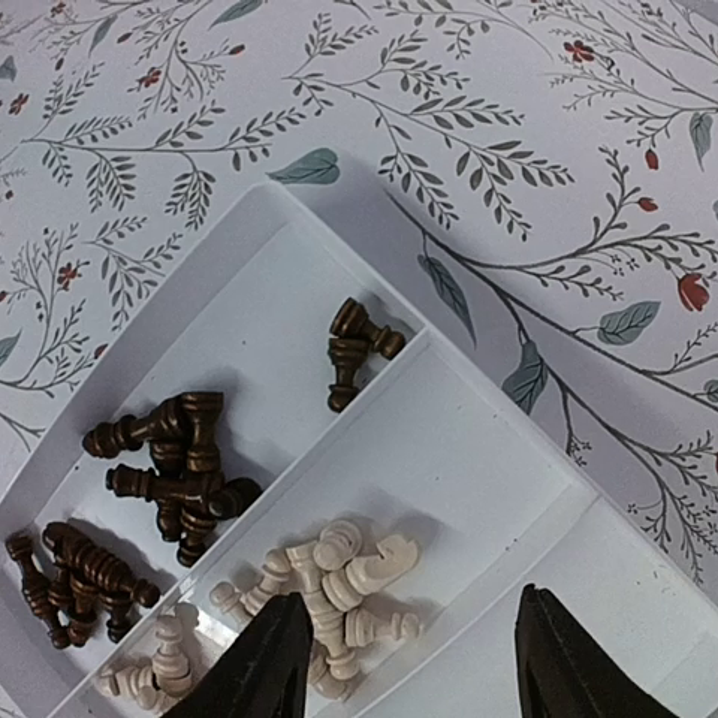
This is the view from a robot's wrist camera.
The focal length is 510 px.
> In the direction the gripper is pointing, how far off is the white tray @ (x=433, y=456)?
A. 93 millimetres B. 426 millimetres C. 199 millimetres
A
> Is the white tray @ (x=433, y=456) right of the gripper or left of it?
A. left B. right
B
